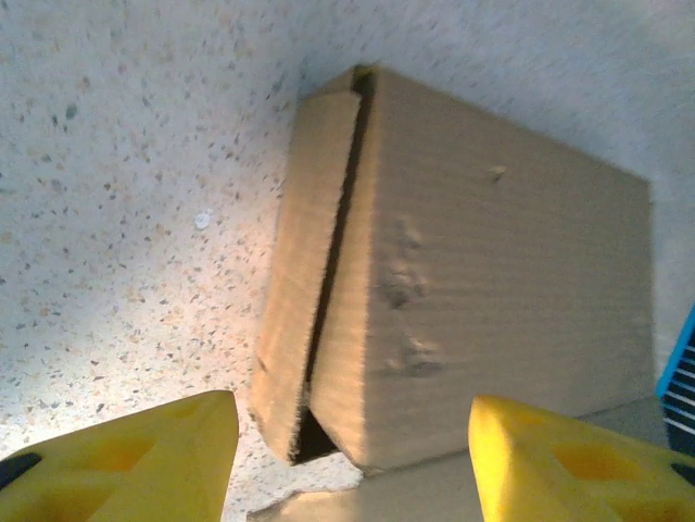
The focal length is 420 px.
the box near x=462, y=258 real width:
158 millimeters.
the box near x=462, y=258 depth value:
190 millimeters.
